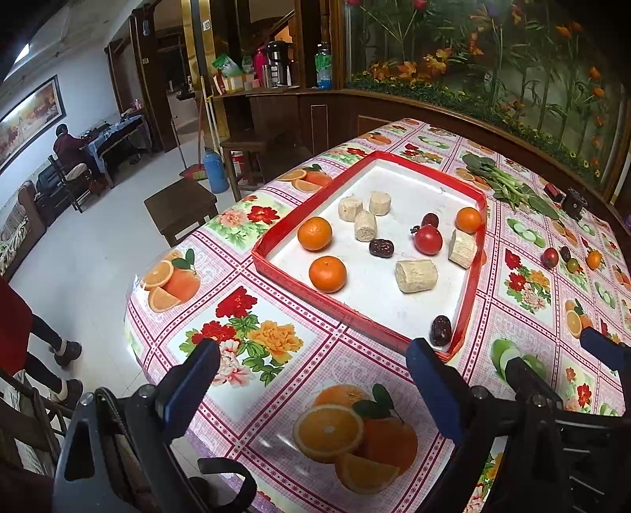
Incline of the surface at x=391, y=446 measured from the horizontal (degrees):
1
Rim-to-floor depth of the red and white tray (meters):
0.027
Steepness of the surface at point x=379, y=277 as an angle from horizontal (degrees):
2
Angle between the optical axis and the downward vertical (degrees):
45
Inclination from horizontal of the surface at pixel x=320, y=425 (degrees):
4
